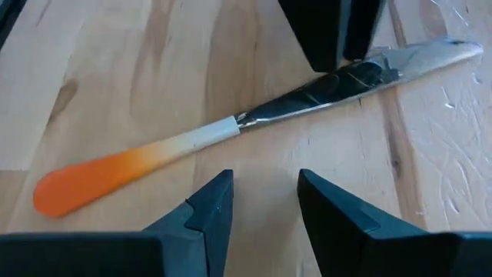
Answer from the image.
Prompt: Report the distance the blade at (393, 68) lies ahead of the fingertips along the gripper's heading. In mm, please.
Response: 37

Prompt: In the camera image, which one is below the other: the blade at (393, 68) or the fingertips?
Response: The fingertips.

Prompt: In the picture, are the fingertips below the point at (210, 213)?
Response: No.

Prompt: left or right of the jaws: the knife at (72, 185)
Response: left

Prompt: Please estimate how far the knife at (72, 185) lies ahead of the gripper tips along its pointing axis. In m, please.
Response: 0.005

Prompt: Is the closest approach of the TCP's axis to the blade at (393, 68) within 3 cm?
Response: No.

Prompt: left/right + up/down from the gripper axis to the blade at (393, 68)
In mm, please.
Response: right: 65 / up: 45

